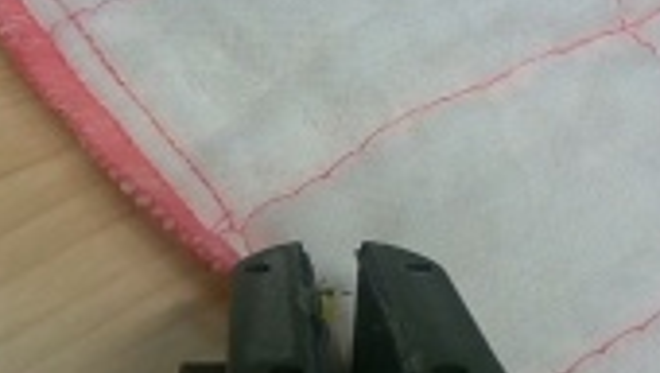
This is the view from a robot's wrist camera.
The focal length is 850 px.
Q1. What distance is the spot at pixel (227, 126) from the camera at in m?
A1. 0.133 meters

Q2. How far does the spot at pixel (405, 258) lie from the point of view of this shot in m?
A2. 0.097 meters

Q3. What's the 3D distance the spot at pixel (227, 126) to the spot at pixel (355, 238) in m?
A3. 0.029 meters

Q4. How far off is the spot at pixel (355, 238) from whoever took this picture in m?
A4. 0.120 meters

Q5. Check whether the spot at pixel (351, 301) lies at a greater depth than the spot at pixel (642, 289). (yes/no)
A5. no

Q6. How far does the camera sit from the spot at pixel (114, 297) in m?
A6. 0.113 meters

